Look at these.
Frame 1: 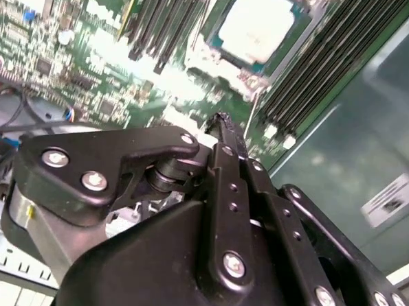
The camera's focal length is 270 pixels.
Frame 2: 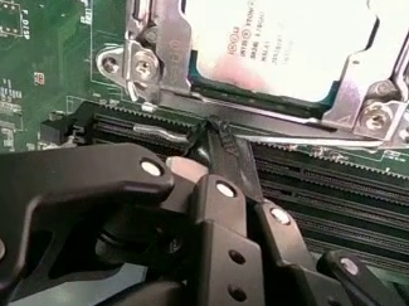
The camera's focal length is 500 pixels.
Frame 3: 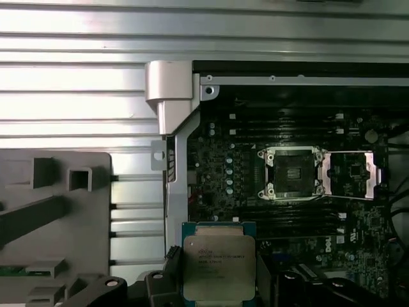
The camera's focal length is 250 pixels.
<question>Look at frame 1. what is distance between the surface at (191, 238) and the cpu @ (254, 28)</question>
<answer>17.0 centimeters</answer>
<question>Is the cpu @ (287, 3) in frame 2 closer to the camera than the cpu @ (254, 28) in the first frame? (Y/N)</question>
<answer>Y</answer>
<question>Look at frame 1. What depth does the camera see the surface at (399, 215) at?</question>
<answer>13.7 centimeters</answer>
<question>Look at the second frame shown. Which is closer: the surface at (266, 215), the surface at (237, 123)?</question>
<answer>the surface at (266, 215)</answer>
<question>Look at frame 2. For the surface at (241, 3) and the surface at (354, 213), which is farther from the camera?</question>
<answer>the surface at (354, 213)</answer>
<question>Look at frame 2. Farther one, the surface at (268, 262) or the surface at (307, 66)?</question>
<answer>the surface at (307, 66)</answer>
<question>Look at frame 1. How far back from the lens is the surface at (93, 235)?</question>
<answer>7.2 centimeters</answer>
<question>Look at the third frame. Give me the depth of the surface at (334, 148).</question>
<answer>35.7 centimeters</answer>
